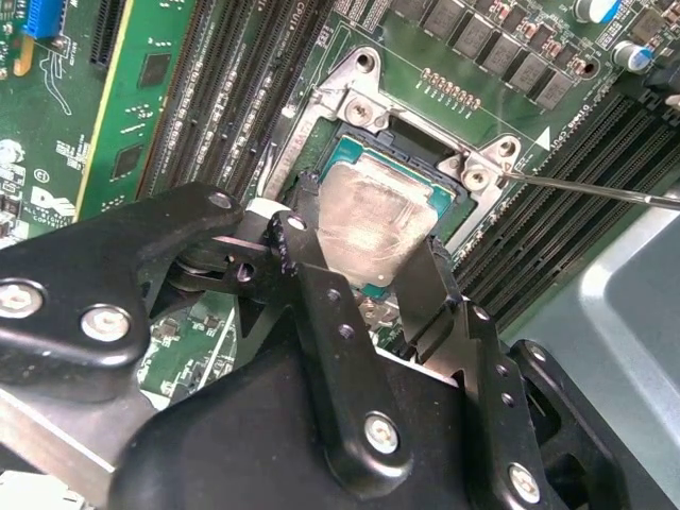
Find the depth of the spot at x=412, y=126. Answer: 13.7 cm.
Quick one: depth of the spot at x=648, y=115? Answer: 13.5 cm.
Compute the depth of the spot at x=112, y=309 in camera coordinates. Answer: 6.3 cm.
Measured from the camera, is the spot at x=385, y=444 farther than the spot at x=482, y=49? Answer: No.
